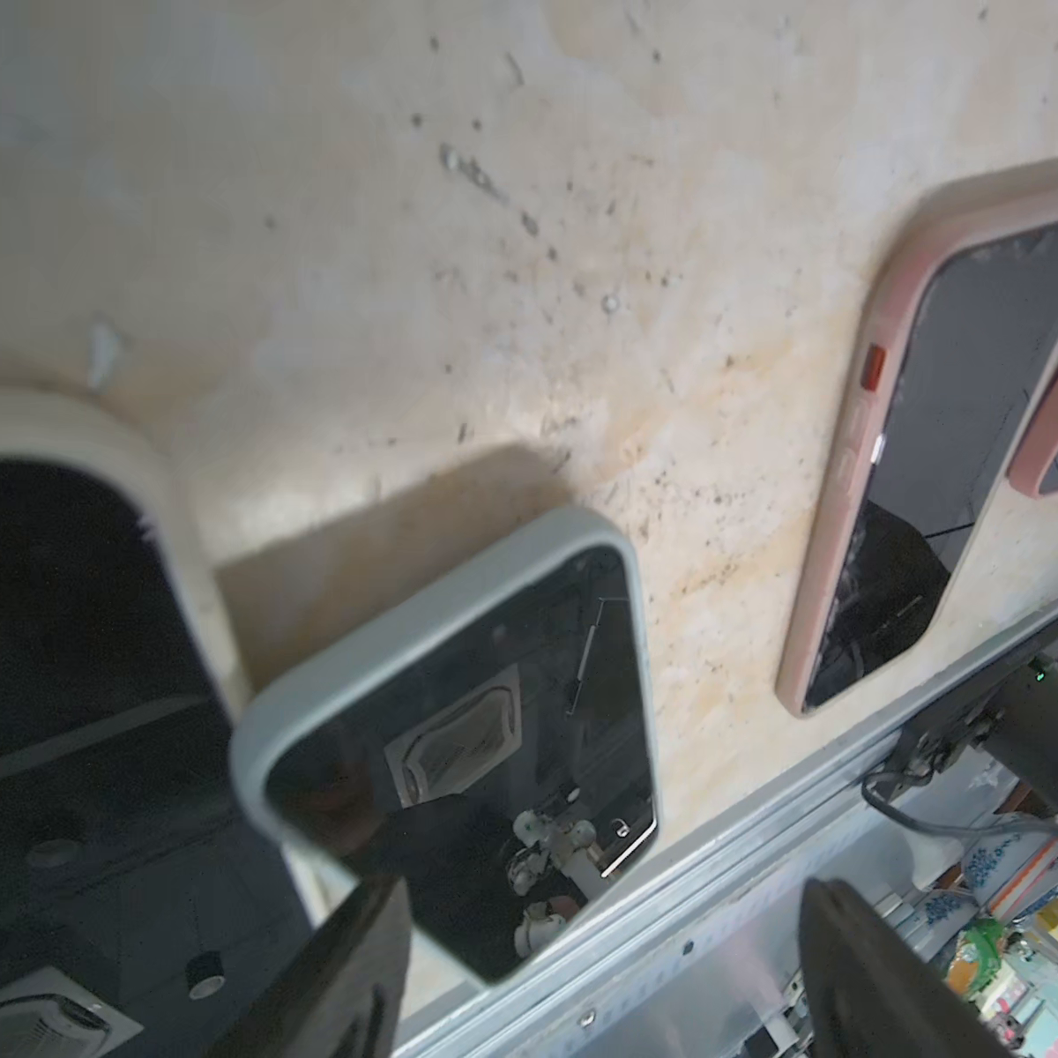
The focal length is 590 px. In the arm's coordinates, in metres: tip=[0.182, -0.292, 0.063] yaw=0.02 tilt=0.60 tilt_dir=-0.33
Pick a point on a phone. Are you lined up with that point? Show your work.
Phone: pixel (968, 310)
Where the gripper would land, going straight down: (497, 742)
Error right in the picture ≈ 0.125 m
Error up in the picture ≈ 0.057 m
Picture right, in the arm's axes = (cos(yaw), sin(yaw)) = (cos(0.02), sin(0.02)) = (1.000, 0.020)
Picture up, in the arm's axes = (-sin(yaw), cos(yaw)) = (-0.020, 1.000)
Move = error right × picture right + error up × picture up = 0.125 × (1.000, 0.020) + 0.057 × (-0.020, 1.000) = (0.124, 0.060) m
Target = tip + move = (0.182, -0.292) + (0.124, 0.060) = (0.306, -0.232) m
Distance to move = √(0.124² + 0.060²) = 0.138 m
Lined up (within 0.02 m)? 0.138 ≥ 0.02, so no
